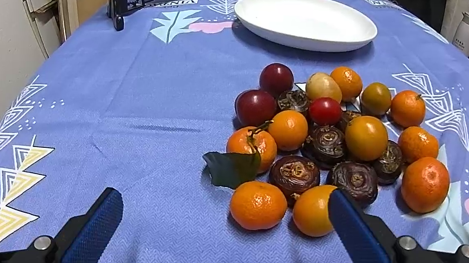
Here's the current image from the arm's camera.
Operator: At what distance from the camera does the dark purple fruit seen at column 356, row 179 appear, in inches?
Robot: roughly 6.8 in
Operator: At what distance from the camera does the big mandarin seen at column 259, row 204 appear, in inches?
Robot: roughly 6.1 in
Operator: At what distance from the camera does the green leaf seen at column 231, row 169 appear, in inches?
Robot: roughly 7.2 in
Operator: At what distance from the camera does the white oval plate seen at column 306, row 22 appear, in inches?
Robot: roughly 17.1 in
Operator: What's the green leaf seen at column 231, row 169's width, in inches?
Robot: roughly 1.5 in
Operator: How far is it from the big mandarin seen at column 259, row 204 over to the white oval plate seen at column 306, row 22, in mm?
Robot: roughly 392 mm
